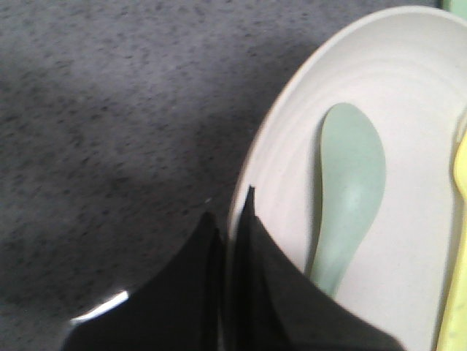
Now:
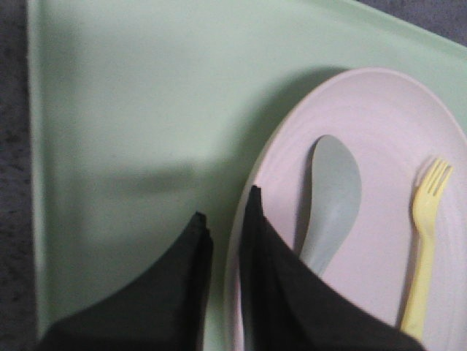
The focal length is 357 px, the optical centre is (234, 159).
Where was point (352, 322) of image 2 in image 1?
on the gripper
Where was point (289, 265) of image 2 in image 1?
on the gripper
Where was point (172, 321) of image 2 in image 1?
on the gripper
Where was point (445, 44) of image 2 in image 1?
out of view
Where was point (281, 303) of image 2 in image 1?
on the gripper
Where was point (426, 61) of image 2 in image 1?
out of view
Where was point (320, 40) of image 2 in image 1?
out of view
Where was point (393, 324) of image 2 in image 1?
out of view
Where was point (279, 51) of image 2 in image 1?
out of view
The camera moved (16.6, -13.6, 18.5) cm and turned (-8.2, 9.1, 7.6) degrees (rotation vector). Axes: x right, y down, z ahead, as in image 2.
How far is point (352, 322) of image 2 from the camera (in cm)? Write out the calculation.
Match in image 1: it moves with the camera, so can't triangulate
Estimated depth ≈ 6.5 cm
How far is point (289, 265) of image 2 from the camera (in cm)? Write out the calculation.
Match in image 1: it moves with the camera, so can't triangulate
Estimated depth ≈ 8.9 cm
